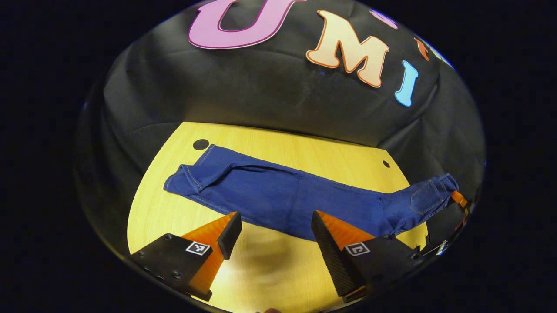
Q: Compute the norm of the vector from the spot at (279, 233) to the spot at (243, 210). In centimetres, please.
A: 9.6 centimetres
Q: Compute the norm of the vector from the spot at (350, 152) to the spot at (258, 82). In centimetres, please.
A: 49.6 centimetres
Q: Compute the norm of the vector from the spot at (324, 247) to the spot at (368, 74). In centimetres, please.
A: 56.2 centimetres
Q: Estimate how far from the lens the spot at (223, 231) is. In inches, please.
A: 3.9 inches
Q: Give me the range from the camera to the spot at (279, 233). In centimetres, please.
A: 25.5 centimetres
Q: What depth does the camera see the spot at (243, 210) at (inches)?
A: 10.7 inches
